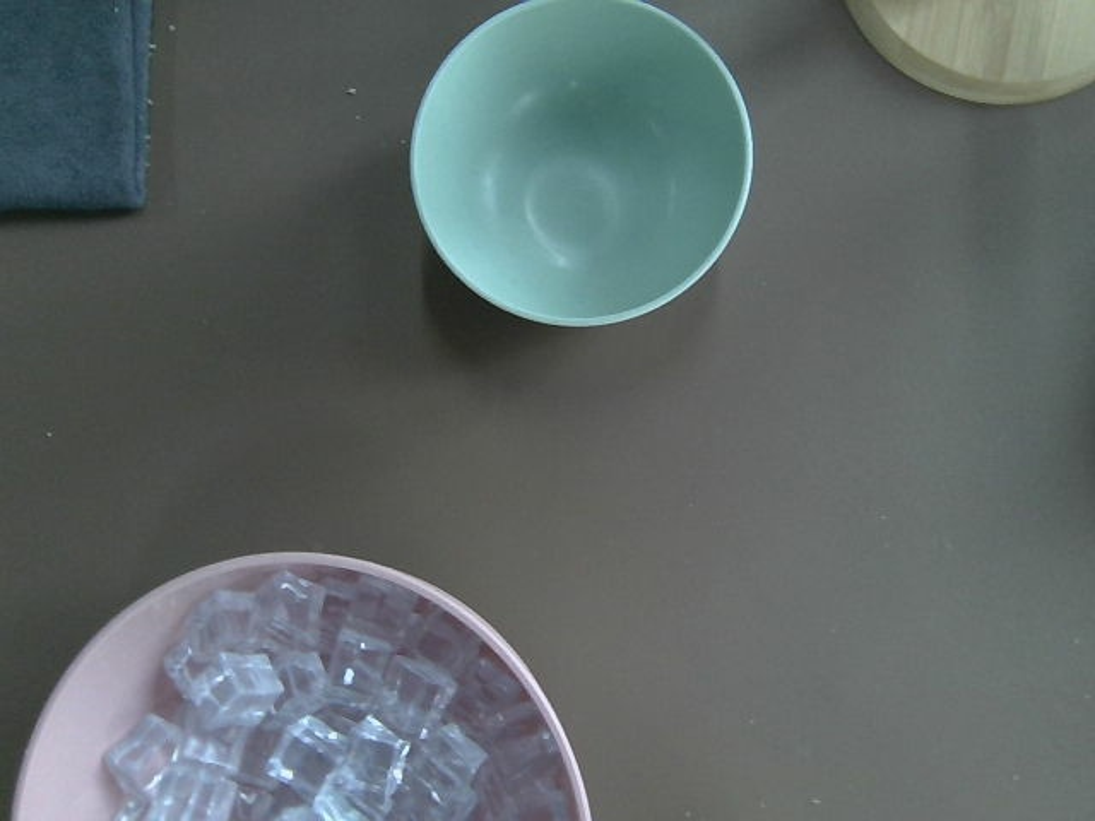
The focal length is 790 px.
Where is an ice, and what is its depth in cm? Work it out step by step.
Position in the image: (139, 760)
Edge pixels: (127, 735), (163, 771)
Apparent span = √((163 − 127)² + (771 − 735)²) = 51 px
Actual span ≈ 2.0 cm
Distance from the camera = focal length × actual span ÷ apparent span = 790 × 2.0 ÷ 51 = 31.0 cm
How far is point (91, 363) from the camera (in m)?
0.38
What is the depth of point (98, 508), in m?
0.38
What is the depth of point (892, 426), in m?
0.35
